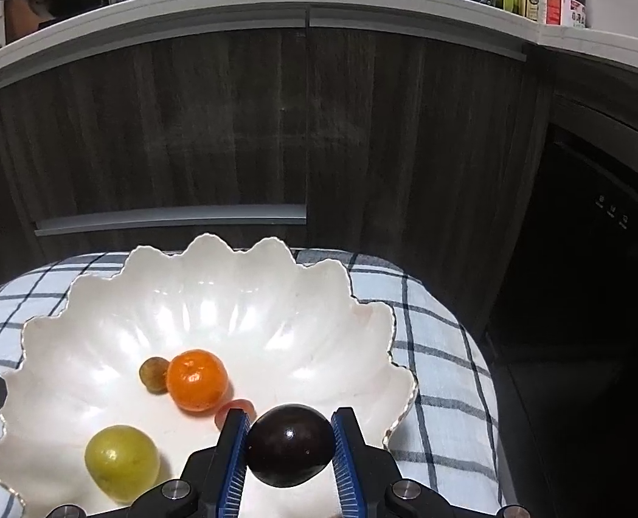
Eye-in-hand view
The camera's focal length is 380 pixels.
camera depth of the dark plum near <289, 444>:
10 centimetres
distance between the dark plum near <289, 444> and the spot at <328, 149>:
56 centimetres
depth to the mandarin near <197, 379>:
23 centimetres
